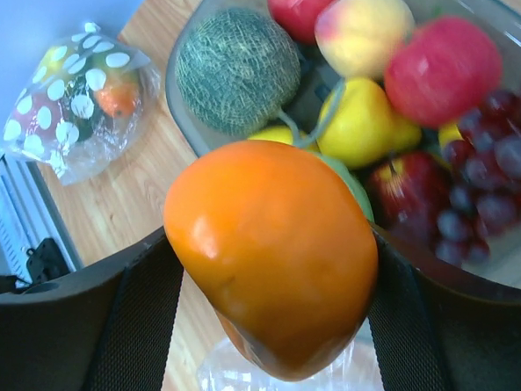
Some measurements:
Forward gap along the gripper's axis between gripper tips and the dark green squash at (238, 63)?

Estimated 17.2 cm.

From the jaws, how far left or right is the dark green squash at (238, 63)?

Roughly 2.9 cm to the left.

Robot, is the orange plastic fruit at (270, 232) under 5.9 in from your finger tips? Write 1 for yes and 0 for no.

1

